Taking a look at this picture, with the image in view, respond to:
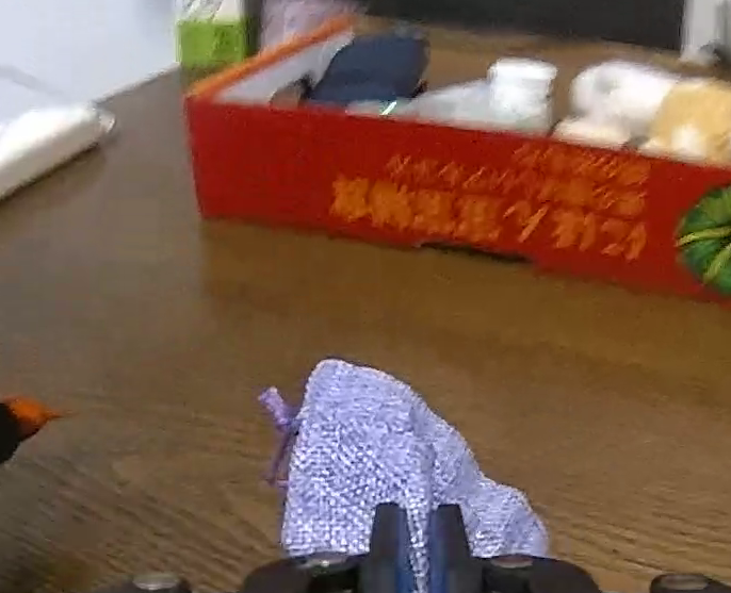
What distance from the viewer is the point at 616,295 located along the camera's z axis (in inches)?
14.12

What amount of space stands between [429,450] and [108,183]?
15.24 inches

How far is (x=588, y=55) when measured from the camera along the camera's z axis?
0.527 m

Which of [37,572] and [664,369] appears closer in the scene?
[37,572]

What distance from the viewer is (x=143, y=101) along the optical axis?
0.662m

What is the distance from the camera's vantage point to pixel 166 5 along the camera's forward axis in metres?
0.872

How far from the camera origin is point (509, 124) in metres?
0.469

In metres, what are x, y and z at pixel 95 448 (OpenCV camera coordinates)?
(-0.098, 0.054, 0.271)

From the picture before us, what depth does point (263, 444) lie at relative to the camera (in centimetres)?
27.3

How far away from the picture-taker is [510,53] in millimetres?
547

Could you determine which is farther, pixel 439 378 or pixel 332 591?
pixel 439 378

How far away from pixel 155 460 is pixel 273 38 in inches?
21.32

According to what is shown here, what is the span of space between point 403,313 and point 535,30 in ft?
1.184

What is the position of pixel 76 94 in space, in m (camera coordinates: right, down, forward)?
(-0.388, -0.272, 0.993)

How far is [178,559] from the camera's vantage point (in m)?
0.226

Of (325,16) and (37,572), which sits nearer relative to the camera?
(37,572)

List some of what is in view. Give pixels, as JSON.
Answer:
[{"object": "purple mesh pouch", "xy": [388, 458]}]

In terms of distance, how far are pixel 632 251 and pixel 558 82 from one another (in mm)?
226
